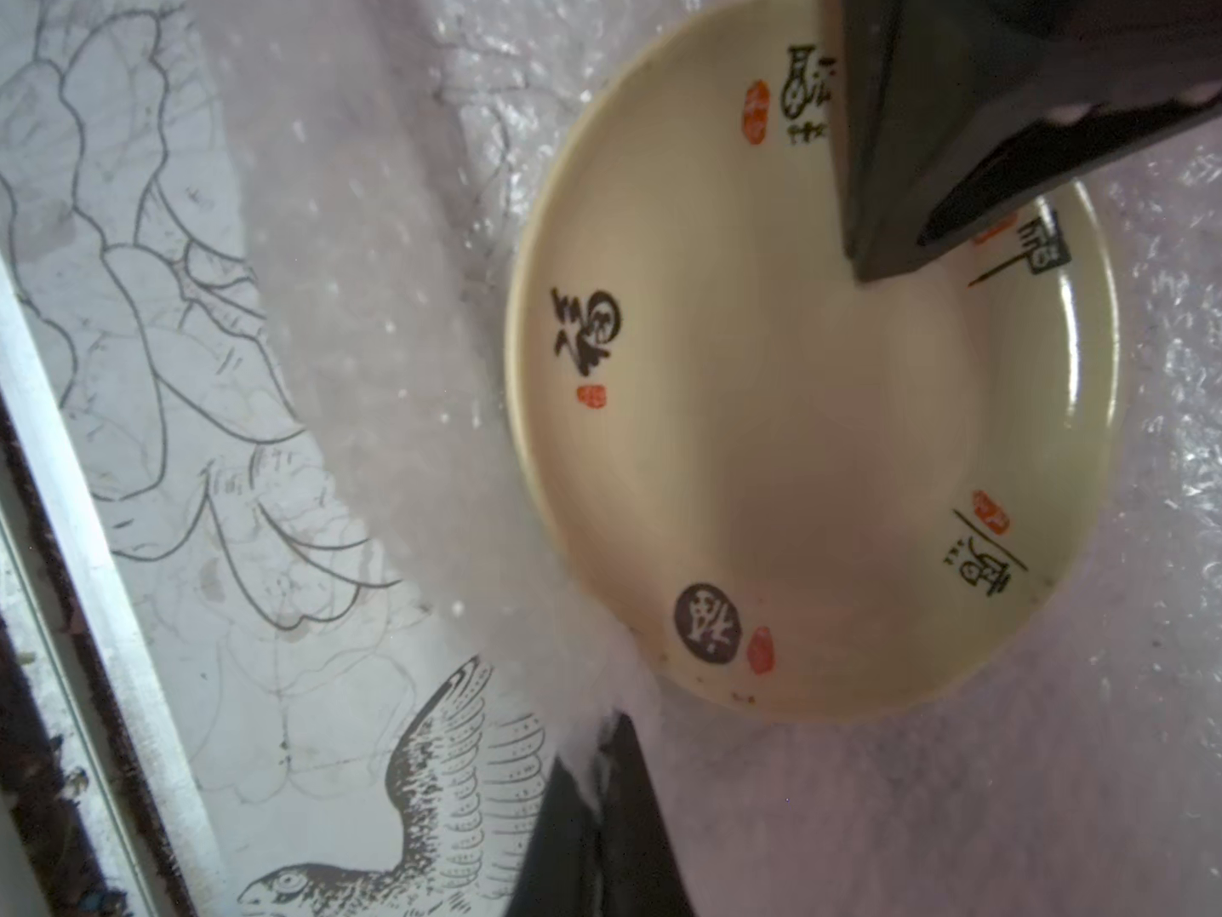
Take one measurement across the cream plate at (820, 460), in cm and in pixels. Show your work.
Physical span ≈ 15.3 cm
Edge pixels: (551, 173), (1060, 580)
Span in pixels = √((1060 − 551)² + (580 − 173)²) = 652 px
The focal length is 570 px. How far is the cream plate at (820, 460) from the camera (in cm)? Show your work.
Distance = focal length × physical span / span in pixels = 570 × 15.3 / 652 = 13.4 cm
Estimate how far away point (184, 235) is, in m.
0.12
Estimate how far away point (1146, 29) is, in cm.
6.1
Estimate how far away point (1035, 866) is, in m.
0.17
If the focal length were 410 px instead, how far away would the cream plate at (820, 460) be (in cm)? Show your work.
Distance = focal length × physical span / span in pixels = 410 × 15.3 / 652 = 9.6 cm
